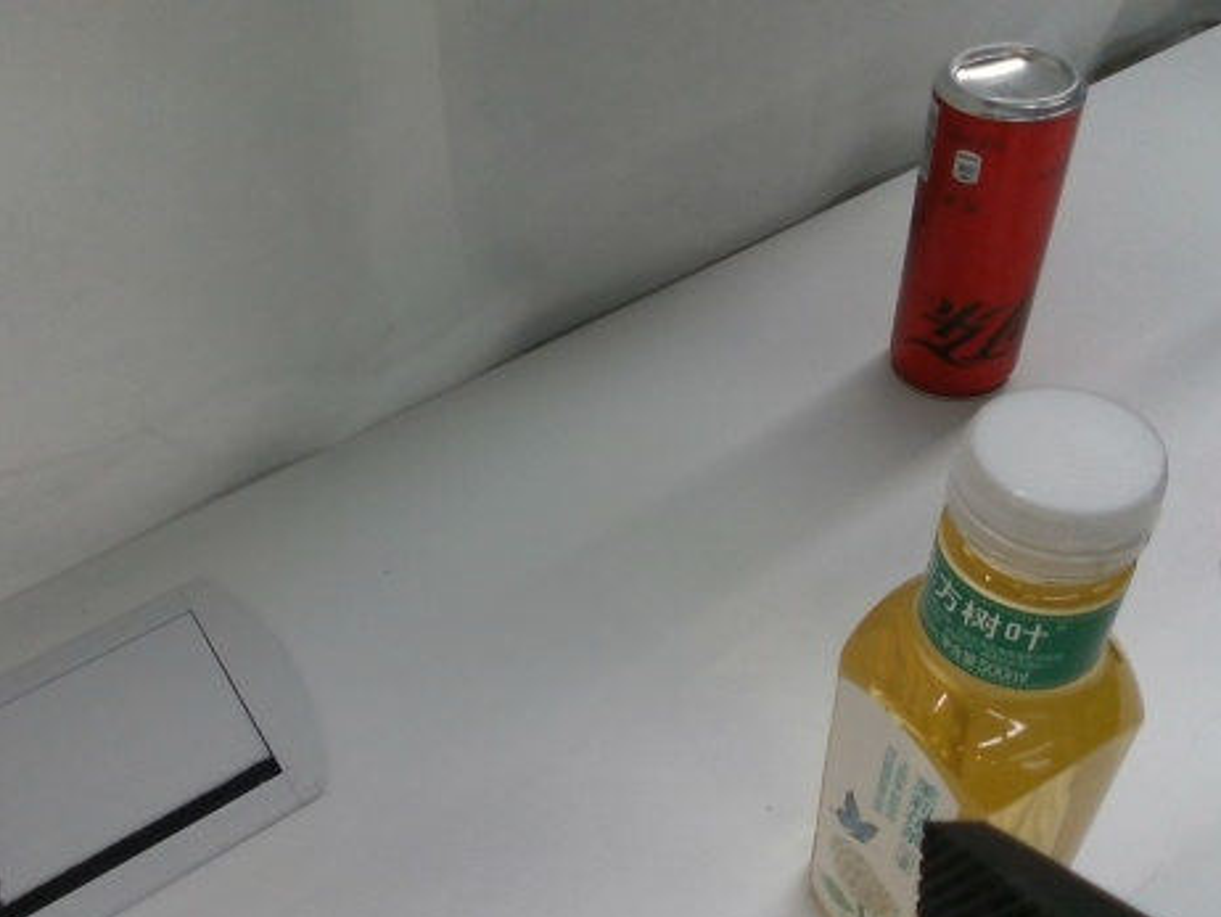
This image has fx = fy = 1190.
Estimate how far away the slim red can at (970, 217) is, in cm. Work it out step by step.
Actual size: about 5.4 cm
Endpoints: (912, 203), (1048, 237)
Size in pixels = sqrt((1048 - 912)^2 + (237 - 203)^2) = 140 px
Distance from the camera = focal length * actual size / size in pixels = 1190 * 5.4 / 140 = 45.9 cm
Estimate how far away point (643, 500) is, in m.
0.493
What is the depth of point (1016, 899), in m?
0.095
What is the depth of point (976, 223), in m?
0.472
